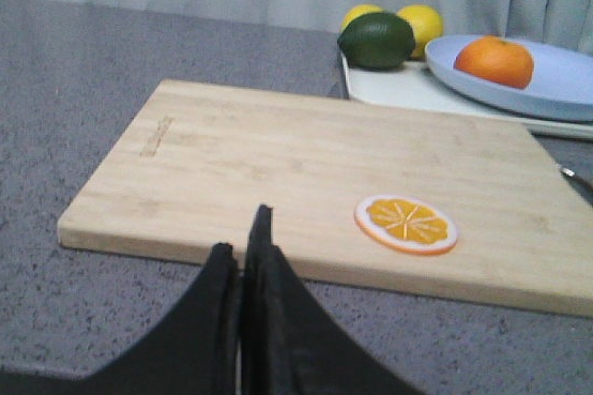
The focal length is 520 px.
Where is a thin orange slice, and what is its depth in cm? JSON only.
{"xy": [401, 223], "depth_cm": 30.8}
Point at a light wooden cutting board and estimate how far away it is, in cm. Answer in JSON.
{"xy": [209, 151], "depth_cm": 37.3}
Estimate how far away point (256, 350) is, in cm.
9.4
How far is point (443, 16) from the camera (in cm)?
76.2
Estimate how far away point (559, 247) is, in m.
0.308
